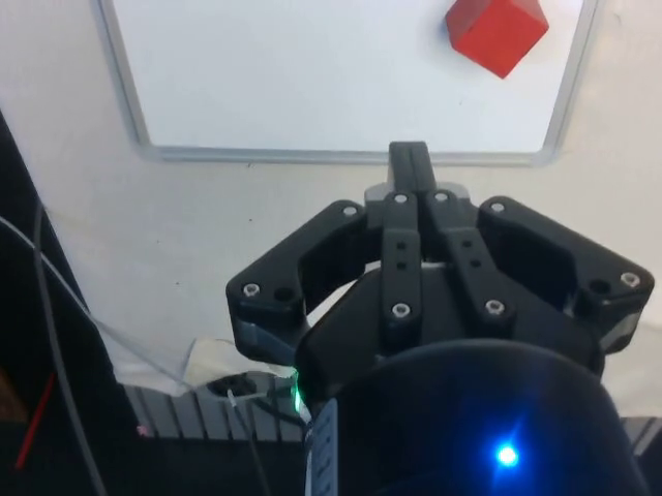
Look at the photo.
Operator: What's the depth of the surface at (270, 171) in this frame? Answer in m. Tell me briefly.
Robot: Along the camera's viewing axis, the surface at (270, 171) is 0.621m out.
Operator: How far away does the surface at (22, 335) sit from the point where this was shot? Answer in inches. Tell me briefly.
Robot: The surface at (22, 335) is at a depth of 39.4in.
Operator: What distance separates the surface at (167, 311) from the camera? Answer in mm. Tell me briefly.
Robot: From where the picture was taken, the surface at (167, 311) is about 794mm away.
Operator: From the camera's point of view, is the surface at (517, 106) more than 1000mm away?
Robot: no
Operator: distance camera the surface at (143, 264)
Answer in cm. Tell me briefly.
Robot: Relative to the camera, the surface at (143, 264) sits at a depth of 73.1cm.
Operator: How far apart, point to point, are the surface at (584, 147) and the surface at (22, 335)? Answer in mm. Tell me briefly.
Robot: The actual distance between the surface at (584, 147) and the surface at (22, 335) is close to 863mm.
